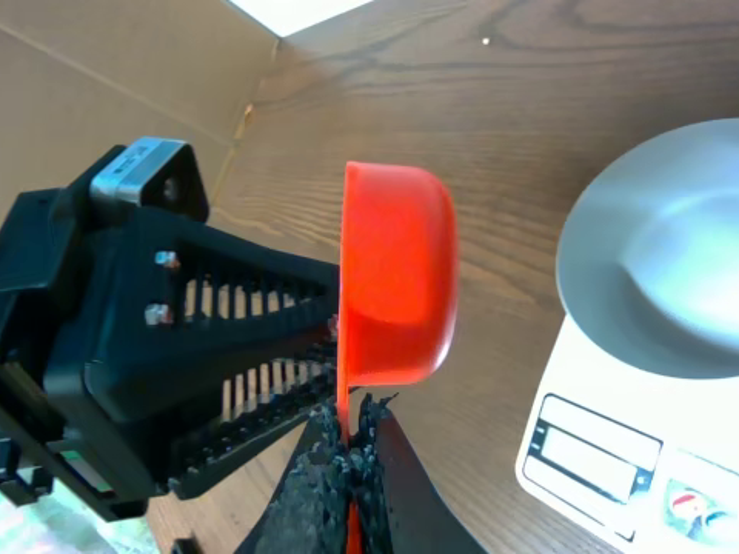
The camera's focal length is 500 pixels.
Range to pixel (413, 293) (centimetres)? 9.6 centimetres.
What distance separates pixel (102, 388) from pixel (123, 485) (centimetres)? 4.9 centimetres.
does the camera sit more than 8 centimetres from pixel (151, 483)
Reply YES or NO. YES.
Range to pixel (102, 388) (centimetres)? 11.0 centimetres.
